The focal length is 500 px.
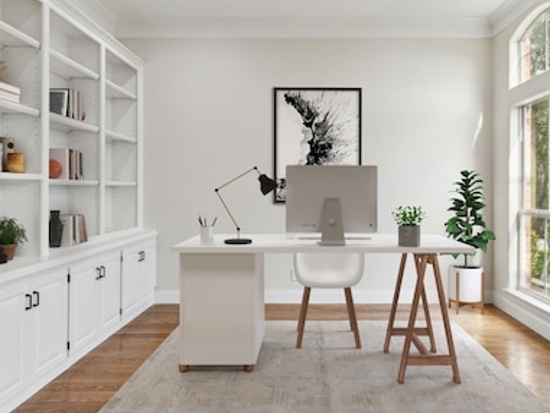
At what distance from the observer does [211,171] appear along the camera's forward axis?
4971 millimetres

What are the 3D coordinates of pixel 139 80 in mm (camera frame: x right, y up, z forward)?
(-1288, 1211, 4784)

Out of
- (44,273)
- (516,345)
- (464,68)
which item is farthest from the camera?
(464,68)

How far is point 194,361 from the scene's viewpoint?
311 centimetres

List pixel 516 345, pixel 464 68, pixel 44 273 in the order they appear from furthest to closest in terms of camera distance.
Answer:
pixel 464 68
pixel 516 345
pixel 44 273

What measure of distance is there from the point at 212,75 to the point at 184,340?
9.10 feet

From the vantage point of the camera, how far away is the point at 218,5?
14.4 feet

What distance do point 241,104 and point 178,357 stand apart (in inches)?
98.8

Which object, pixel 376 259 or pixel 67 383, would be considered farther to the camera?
pixel 376 259

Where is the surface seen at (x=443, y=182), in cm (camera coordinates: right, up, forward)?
(168, 24, 485)

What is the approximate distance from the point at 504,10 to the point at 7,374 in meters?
4.62

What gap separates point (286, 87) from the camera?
4.87 metres

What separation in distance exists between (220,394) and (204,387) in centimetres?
14

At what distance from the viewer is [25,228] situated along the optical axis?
3.09 metres

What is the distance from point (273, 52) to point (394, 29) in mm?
1217

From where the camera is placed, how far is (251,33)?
4.85 metres

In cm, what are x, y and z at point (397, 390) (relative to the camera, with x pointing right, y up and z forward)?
(69, -102, 280)

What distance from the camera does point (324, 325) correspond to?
13.7ft

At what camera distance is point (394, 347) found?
3.54 meters

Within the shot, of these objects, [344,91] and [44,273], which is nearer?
[44,273]

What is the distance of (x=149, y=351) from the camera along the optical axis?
3.61 meters

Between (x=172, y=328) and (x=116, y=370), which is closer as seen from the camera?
(x=116, y=370)

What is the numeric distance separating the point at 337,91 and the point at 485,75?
150 centimetres
